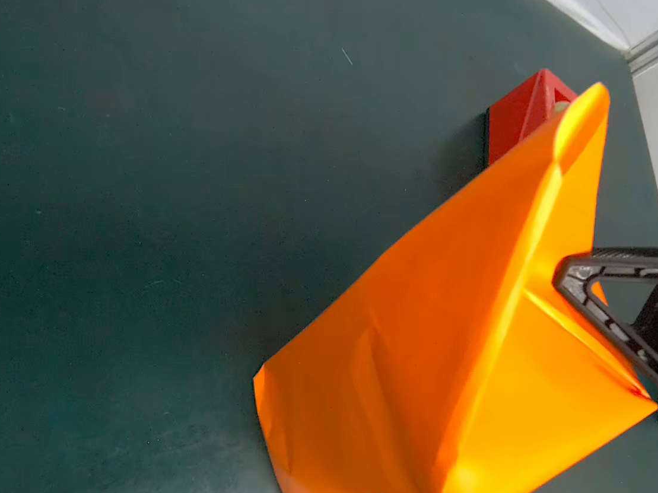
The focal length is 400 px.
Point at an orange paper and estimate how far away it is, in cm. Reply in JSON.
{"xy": [447, 390], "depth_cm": 10.7}
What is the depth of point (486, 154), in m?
0.386
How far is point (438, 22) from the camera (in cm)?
39.0
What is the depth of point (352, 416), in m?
0.146
